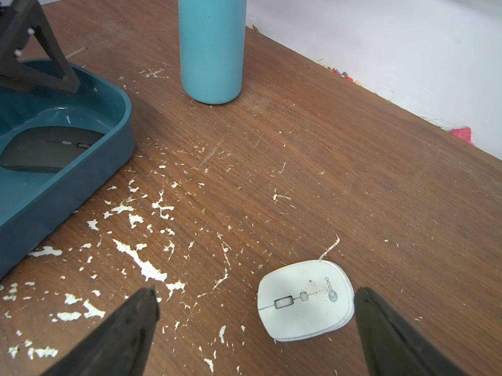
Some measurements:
If you're looking at the black mouse located at (42,150) in the image and want to look at the white mouse located at (304,292) next, which way do you shift your gaze, right or left?
right
Suppose the photo is turned upside down. Does the white mouse located at (304,292) end up nearer the bottom than the black mouse located at (42,150)?
no
From the camera's view, which of the two is not the leftmost: the white mouse located at (304,292) or the black mouse located at (42,150)?
the white mouse
